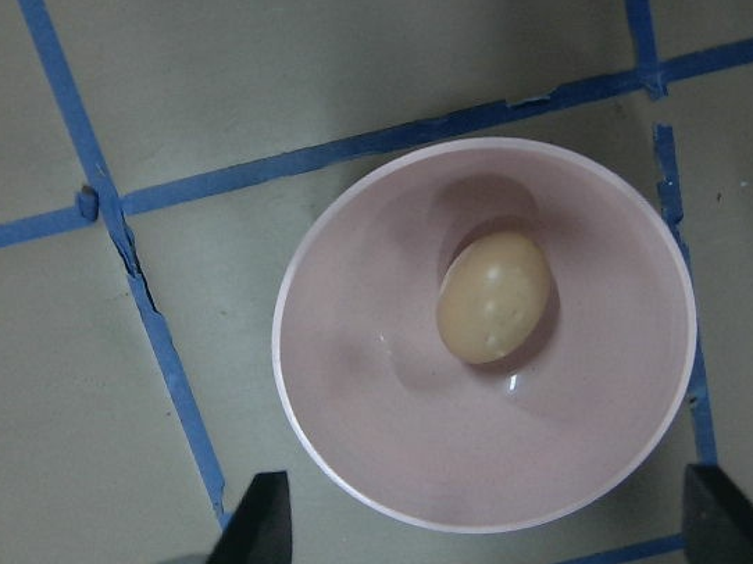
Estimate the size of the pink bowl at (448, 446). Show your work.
Physical size: about 14.3 cm
Edge pixels: (272, 334), (695, 334)
Size in the image = 695 - 272 = 423 px
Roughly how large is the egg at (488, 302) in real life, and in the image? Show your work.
Physical size: about 5.3 cm
Edge pixels: (457, 357), (526, 238)
Size in the image = sqrt((526 - 457)^2 + (357 - 238)^2) = 138 px
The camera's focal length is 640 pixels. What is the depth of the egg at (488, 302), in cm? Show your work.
Depth = focal length * physical size / size in the image = 640 * 5.3 / 138 = 24.6 cm
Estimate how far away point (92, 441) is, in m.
0.28
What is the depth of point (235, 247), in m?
0.27
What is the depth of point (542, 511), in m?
0.22
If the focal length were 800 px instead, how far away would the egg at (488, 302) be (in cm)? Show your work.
Depth = focal length * physical size / size in the image = 800 * 5.3 / 138 = 30.7 cm
